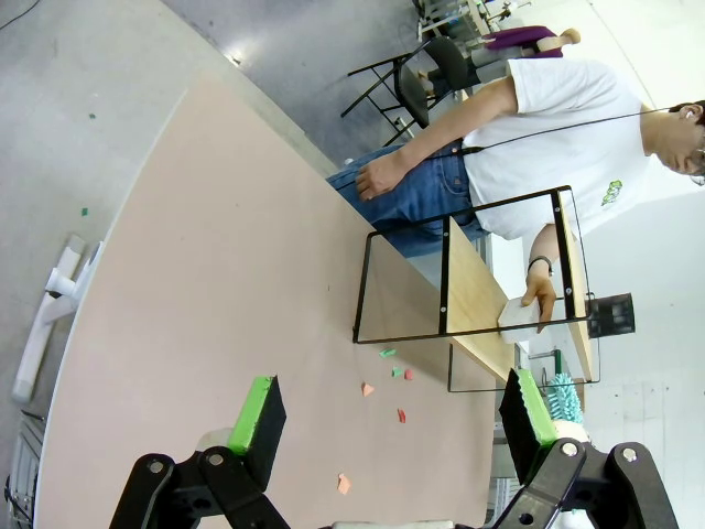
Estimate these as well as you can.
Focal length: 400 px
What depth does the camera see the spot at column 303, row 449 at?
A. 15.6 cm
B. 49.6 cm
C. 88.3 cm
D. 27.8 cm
B
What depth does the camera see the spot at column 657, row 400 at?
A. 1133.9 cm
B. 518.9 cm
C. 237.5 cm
C
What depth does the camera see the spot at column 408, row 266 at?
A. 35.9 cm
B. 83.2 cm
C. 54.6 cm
B
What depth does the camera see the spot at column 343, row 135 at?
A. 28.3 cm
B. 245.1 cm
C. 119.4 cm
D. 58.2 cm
B
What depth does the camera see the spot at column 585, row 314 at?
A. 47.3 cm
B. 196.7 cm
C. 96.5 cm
A
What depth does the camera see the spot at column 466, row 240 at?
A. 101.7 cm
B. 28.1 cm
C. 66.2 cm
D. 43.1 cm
C
